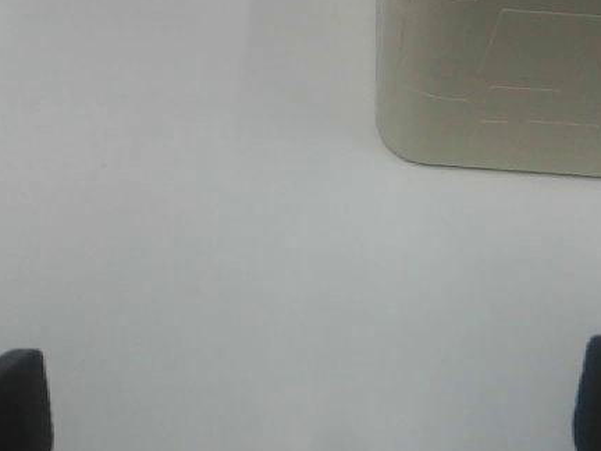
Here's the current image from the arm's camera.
Does the beige basket at x=558, y=57 fall at a range of less than 60 centimeters from the camera? (yes/no)
=> Yes
Does the surface at x=253, y=36 fall at a range of less than 20 centimeters from the camera? (yes/no)
=> No
Does the surface at x=259, y=242 fall at a range of less than 51 centimeters from the camera? (yes/no)
=> Yes
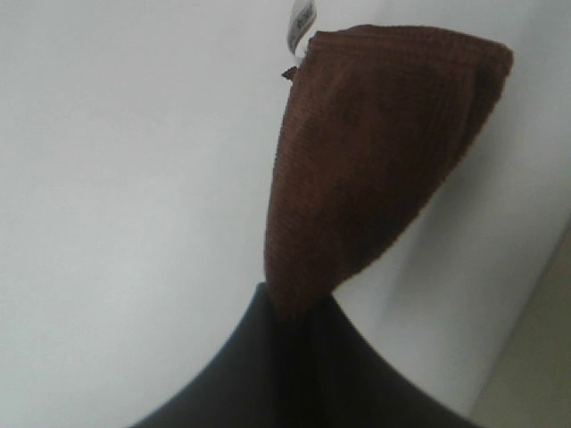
Does the surface at x=242, y=237 fall at a range of less than 60 centimeters from the camera? (yes/no)
=> Yes
Does the surface at x=22, y=20 fall at a range of less than 55 centimeters from the camera? (yes/no)
=> Yes
Does the surface at x=227, y=83 fall at a range of less than 40 centimeters from the camera? (yes/no)
=> Yes
